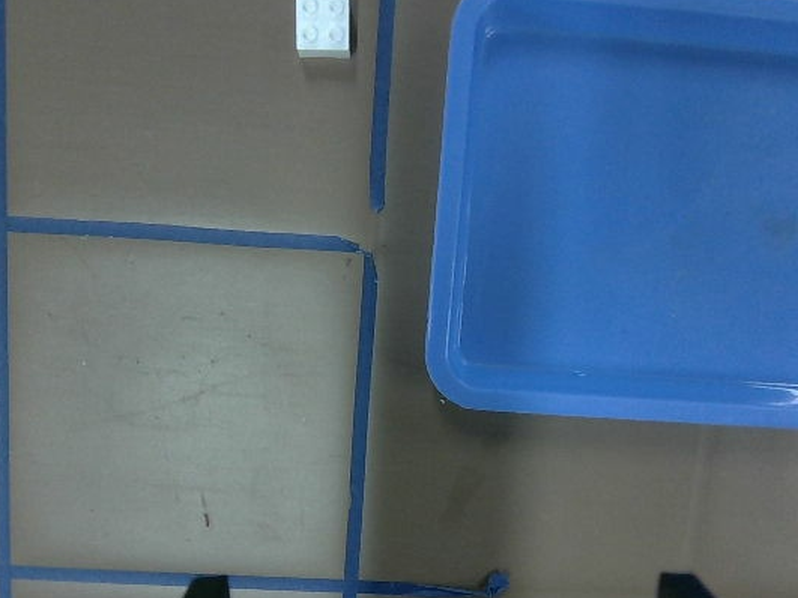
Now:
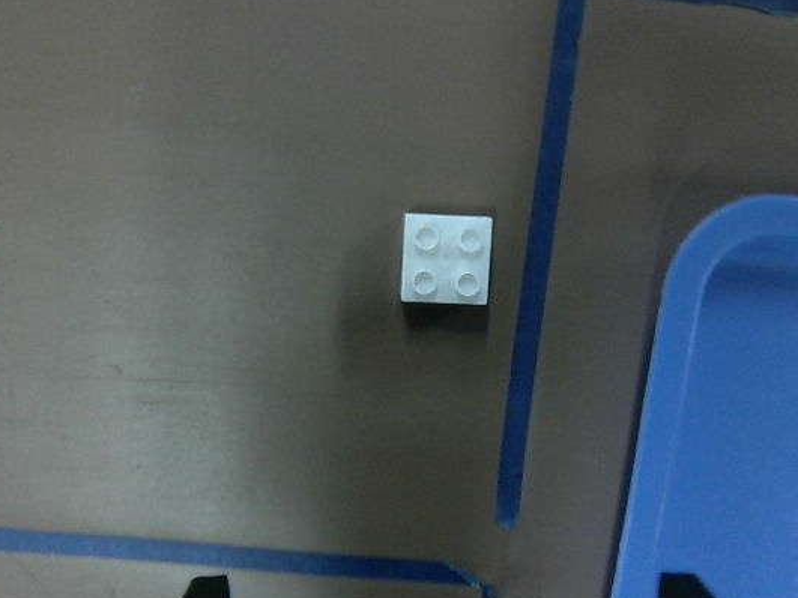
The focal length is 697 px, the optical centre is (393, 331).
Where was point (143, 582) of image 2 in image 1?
[145, 253]
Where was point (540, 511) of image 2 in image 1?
[397, 198]
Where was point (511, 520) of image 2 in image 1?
[380, 207]
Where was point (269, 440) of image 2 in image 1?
[222, 154]
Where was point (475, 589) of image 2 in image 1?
[359, 255]
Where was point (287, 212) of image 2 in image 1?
[228, 4]
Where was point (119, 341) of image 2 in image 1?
[126, 90]
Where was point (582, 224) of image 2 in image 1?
[410, 6]
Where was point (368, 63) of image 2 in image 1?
out of view
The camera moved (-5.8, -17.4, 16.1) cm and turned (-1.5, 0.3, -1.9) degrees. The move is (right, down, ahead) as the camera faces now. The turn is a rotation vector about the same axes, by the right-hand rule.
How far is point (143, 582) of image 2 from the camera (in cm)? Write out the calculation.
Match in image 1: (145, 253)
Lens distortion: small
Corrected for the turn = (145, 253) rotated by (1.5, -0.3, 1.9) degrees = (143, 226)
Shift in y = 226 − 582 = -356 px
Pixels from centre = 226 − 331 = -105 px
Depth = (focal length × move down − pixels from centre × move ahead) / shift = (697 × (-17.4) − (-105) × 16.1) / (-356) = (-12127.8 − (-1690.5)) / (-356) = -10437.3 / (-356) = 29.3 cm
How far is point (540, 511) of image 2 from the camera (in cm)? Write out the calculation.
Match in image 1: (397, 198)
Lens distortion: small
Corrected for the turn = (397, 198) rotated by (1.5, -0.3, 1.9) degrees = (398, 179)
Shift in y = 179 − 511 = -332 px
Pixels from centre = 179 − 331 = -152 px
Depth = (focal length × move down − pixels from centre × move ahead) / shift = (697 × (-17.4) − (-152) × 16.1) / (-332) = (-12127.8 − (-2447.2)) / (-332) = -9680.6 / (-332) = 29.2 cm
